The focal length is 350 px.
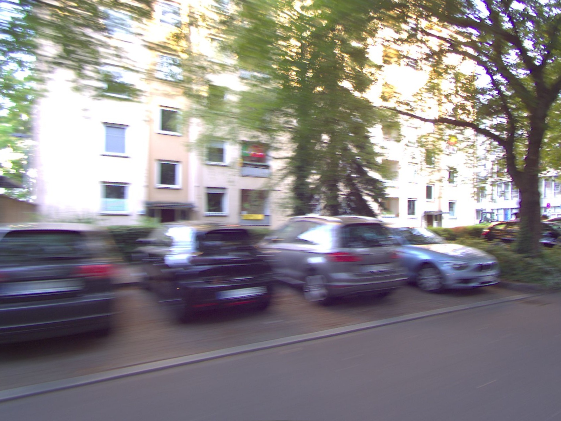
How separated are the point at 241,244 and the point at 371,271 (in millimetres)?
2390

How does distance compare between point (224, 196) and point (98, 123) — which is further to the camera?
point (224, 196)

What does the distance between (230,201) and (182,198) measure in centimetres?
269

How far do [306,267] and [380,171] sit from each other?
439 inches

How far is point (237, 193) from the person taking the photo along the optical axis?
2026 centimetres

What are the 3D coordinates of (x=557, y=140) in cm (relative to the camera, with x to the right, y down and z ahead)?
(1239, -302, 1535)

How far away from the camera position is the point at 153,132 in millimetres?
18255

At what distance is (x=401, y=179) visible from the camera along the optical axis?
27168 millimetres

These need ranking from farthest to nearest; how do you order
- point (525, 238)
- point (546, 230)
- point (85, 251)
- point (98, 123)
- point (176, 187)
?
point (176, 187) > point (98, 123) > point (546, 230) > point (525, 238) > point (85, 251)

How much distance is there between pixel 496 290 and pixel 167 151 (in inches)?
639

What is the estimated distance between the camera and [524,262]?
8927 mm

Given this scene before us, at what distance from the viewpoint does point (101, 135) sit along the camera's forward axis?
16924mm

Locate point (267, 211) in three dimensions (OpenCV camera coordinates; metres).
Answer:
(-0.80, 0.08, 21.34)

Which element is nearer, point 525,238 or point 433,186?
point 525,238

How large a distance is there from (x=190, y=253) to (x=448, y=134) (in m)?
12.2

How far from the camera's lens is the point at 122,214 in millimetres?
17259

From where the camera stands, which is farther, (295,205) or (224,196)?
(224,196)

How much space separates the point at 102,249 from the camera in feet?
13.7

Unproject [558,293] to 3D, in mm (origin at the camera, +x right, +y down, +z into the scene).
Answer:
(5785, 1664, 7110)

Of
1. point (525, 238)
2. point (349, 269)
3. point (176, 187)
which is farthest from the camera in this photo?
point (176, 187)

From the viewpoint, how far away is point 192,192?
62.3 feet

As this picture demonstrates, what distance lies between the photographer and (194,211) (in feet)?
62.4

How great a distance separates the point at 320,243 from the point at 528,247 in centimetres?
649
